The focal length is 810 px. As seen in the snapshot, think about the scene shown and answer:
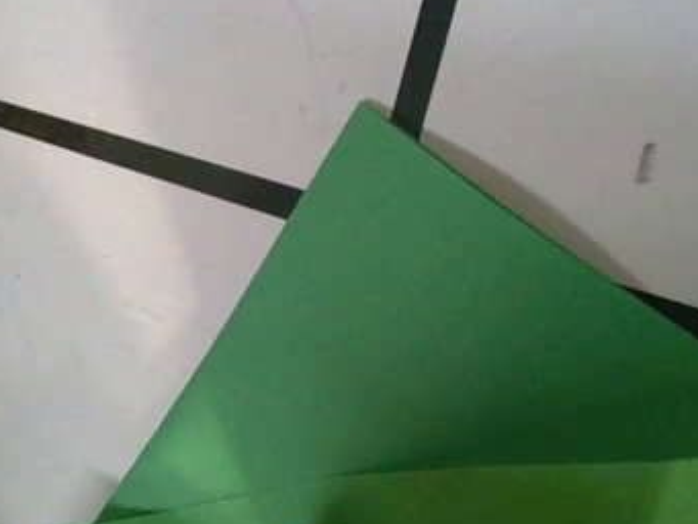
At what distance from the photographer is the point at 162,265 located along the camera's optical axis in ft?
0.346

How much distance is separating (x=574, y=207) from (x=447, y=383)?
0.86 inches

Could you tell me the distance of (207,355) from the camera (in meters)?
0.100

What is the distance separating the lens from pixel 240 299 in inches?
3.85

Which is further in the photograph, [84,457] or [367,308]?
[84,457]

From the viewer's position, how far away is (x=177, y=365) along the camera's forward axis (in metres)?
0.104

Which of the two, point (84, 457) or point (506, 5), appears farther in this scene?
point (84, 457)

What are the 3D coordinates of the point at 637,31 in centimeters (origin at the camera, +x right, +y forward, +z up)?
(2.7, 7.8, 2.1)

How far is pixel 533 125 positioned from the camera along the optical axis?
0.083 m

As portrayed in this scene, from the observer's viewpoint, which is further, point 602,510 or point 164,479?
point 164,479

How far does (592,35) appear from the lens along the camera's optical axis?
0.263 feet

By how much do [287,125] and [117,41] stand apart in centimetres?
3.1

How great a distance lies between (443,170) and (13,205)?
0.069 m

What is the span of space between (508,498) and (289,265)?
0.115 feet

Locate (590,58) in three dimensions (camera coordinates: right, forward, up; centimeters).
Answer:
(2.3, 8.0, 2.0)

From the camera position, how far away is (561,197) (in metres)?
0.082

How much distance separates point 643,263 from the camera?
0.078 metres

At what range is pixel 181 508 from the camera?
0.101 metres

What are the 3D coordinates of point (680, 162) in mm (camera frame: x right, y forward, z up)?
(30, 77, 9)
